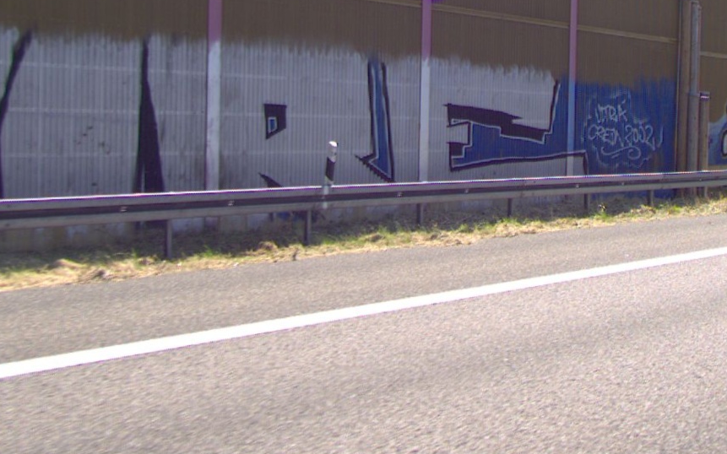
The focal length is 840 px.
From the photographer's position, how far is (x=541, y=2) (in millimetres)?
15899

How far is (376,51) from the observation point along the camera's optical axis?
1356 cm

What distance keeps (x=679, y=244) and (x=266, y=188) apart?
592 centimetres

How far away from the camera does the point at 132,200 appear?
9.46m

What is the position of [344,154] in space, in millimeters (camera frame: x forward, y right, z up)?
(13359, -290, 1118)

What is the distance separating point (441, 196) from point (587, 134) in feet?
19.9

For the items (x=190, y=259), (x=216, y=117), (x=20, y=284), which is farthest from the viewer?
(x=216, y=117)

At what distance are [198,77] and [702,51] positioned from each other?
12576 mm

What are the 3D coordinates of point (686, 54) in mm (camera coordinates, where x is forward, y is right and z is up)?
(18706, 7458, 3819)

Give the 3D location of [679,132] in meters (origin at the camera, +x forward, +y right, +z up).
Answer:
(19.04, 7.37, 2.11)

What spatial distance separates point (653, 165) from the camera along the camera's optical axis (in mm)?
18574

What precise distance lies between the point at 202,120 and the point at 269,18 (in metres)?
1.80

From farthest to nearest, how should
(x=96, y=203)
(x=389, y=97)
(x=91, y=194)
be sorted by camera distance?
(x=389, y=97) → (x=91, y=194) → (x=96, y=203)

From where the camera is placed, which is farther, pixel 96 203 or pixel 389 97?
pixel 389 97

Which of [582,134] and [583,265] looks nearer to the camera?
[583,265]

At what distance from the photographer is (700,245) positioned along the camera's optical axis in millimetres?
11022

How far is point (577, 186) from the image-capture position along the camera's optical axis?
14157 mm

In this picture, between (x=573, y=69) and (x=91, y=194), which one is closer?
(x=91, y=194)

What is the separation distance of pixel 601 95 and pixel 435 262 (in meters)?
9.13

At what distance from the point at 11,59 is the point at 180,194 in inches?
107

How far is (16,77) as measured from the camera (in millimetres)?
10298

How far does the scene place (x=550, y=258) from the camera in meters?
9.88

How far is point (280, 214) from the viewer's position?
12819 mm
